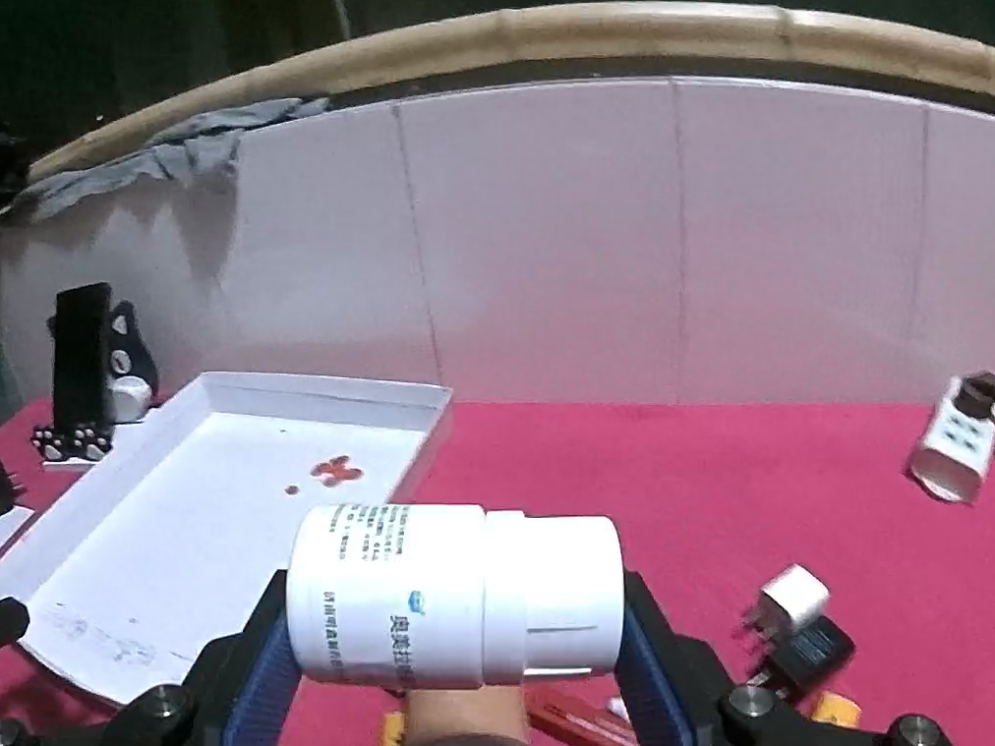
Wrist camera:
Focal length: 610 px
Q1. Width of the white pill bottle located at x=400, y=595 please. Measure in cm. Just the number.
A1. 3.3

